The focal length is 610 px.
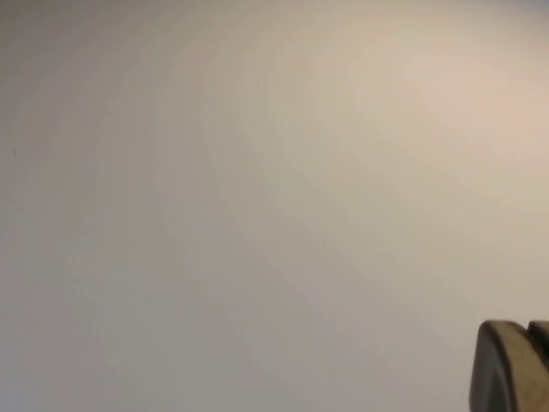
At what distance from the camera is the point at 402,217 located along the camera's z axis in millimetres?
387

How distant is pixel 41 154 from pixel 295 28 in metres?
0.23

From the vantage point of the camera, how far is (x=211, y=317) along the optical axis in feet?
1.11

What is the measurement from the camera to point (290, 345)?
331mm

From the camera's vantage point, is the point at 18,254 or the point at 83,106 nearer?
the point at 18,254

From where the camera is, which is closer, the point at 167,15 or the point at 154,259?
the point at 154,259

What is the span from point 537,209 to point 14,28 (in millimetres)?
412

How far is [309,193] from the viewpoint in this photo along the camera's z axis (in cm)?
39.6

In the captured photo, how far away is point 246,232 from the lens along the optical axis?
375 millimetres

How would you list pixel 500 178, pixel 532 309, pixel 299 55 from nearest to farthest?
pixel 532 309, pixel 500 178, pixel 299 55

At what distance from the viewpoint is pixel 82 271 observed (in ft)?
1.16

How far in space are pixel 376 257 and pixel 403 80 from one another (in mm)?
169

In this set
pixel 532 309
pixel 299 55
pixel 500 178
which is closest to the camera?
pixel 532 309

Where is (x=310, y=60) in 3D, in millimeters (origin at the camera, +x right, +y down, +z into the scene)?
(28, -114, 479)

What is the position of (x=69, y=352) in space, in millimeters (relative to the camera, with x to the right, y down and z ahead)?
(-110, 78, 326)

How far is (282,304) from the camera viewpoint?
346 millimetres

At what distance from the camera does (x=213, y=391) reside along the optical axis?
1.037 ft

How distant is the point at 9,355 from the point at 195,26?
294mm

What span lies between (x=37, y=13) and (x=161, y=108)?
0.15m

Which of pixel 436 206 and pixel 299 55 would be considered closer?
pixel 436 206

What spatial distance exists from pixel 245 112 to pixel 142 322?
0.578 feet

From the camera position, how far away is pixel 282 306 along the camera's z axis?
0.34 m

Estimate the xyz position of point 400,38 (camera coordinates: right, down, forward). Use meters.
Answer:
(0.103, -0.137, 0.502)
